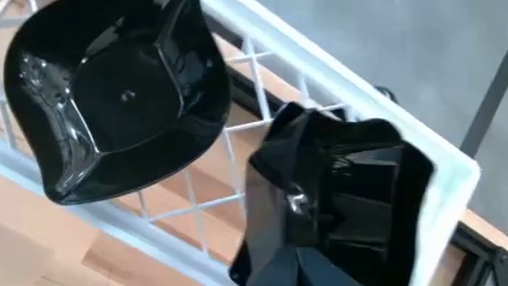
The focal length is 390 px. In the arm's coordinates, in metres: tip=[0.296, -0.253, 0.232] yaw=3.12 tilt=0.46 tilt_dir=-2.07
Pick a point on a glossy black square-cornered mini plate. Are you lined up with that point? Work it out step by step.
Glossy black square-cornered mini plate: pixel (352, 212)
Going straight down, the gripper lands at: (212, 225)
Offset right in the image ≈ 0.044 m
Offset up in the image ≈ 0.013 m
Image right, in the arm's axes = (cos(yaw), sin(yaw)) = (cos(3.12), sin(3.12)) = (-1.000, 0.022)
Image up, in the arm's axes = (-sin(yaw), cos(yaw)) = (-0.022, -1.000)
Move = offset right · image right + offset up · image up = 0.044 · (-1.000, 0.022) + 0.013 · (-0.022, -1.000) = (-0.044, -0.012) m
New position = tip + move = (0.296, -0.253) + (-0.044, -0.012) = (0.252, -0.265) m
Length of the move = √((-0.044)² + (-0.012)²) = 0.046 m
Lined up (within 0.02 m)? 0.046 ≥ 0.02, so no
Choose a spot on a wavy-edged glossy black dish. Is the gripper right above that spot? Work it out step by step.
Wavy-edged glossy black dish: pixel (116, 92)
Going straight down, the gripper lands at: (212, 225)
Offset right in the image ≈ -0.060 m
Offset up in the image ≈ 0.067 m
Image right, in the arm's axes = (cos(yaw), sin(yaw)) = (cos(3.12), sin(3.12)) = (-1.000, 0.022)
Image up, in the arm's axes = (-sin(yaw), cos(yaw)) = (-0.022, -1.000)
Move = offset right · image right + offset up · image up = -0.060 · (-1.000, 0.022) + 0.067 · (-0.022, -1.000) = (0.059, -0.068) m
New position = tip + move = (0.296, -0.253) + (0.059, -0.068) = (0.355, -0.321) m
Length of the move = √(0.059² + (-0.068)²) = 0.090 m
Lined up (within 0.02 m)? 0.090 ≥ 0.02, so no
